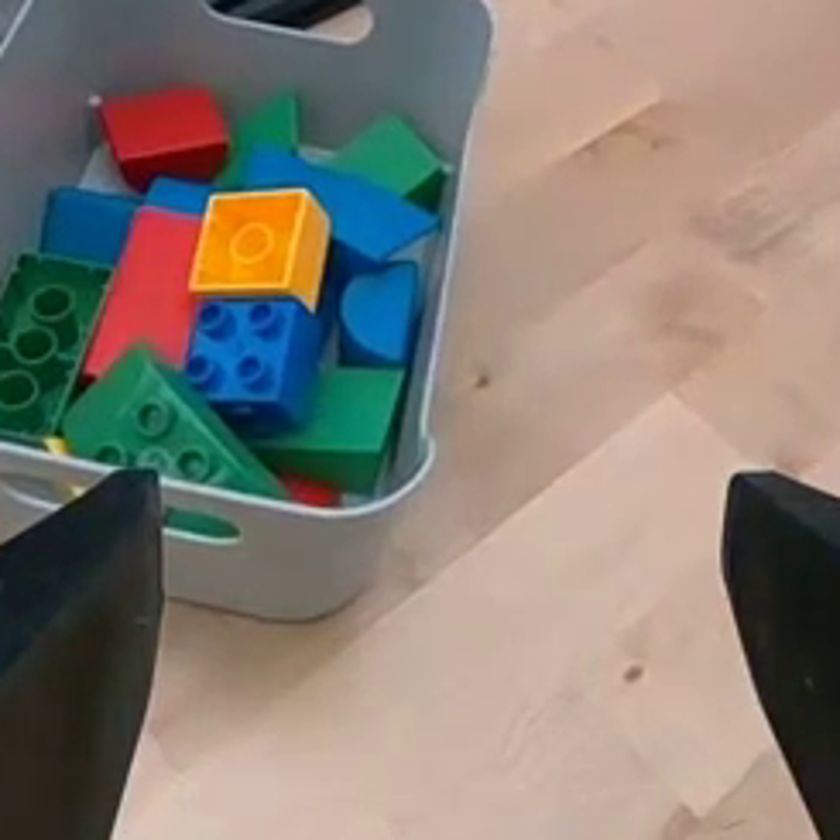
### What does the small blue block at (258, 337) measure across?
approximately 1.4 inches

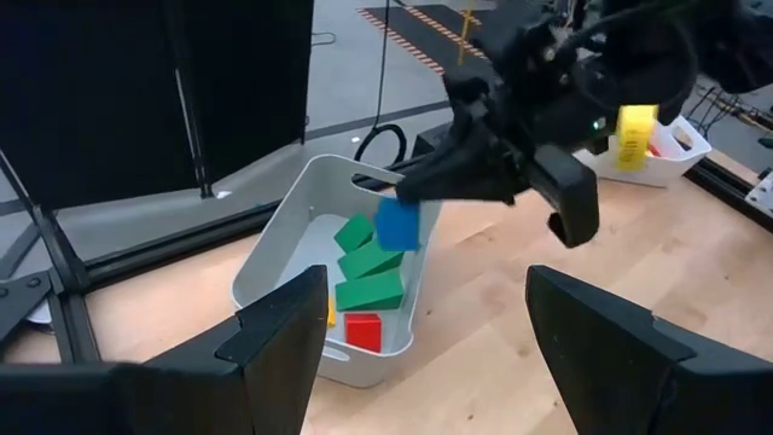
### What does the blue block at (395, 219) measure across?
approximately 1.3 inches

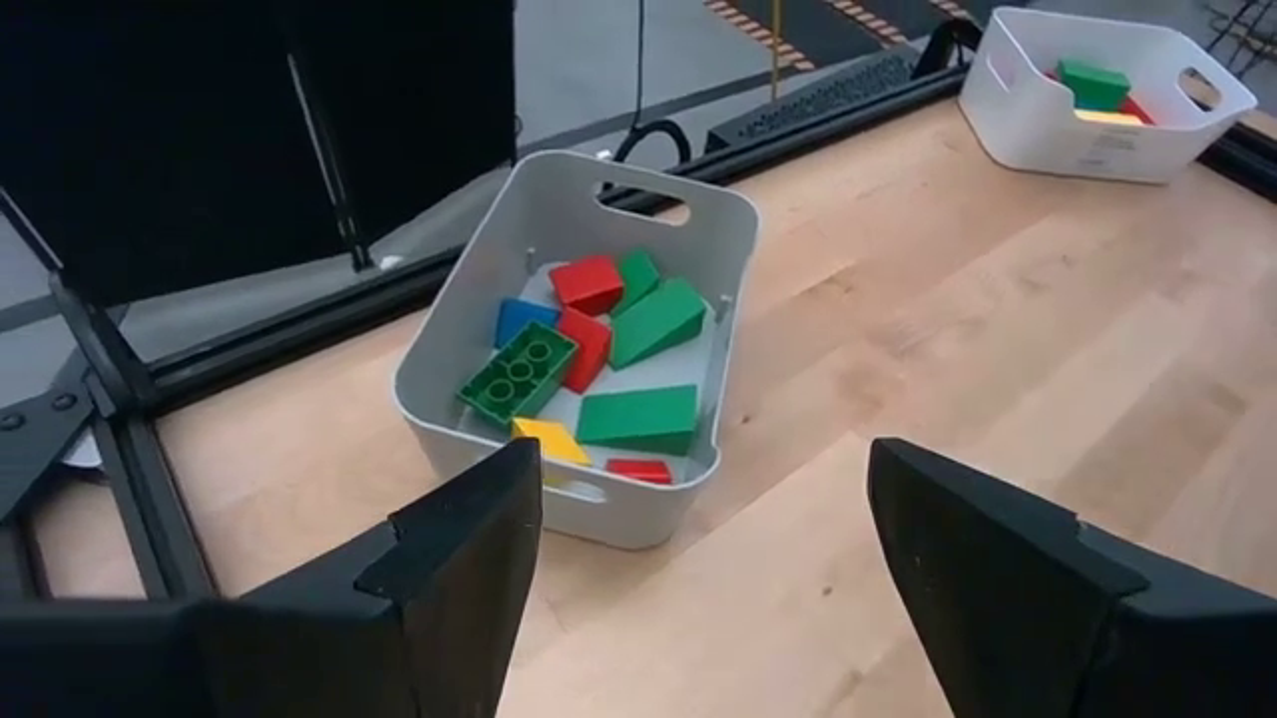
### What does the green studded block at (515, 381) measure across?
approximately 1.6 inches

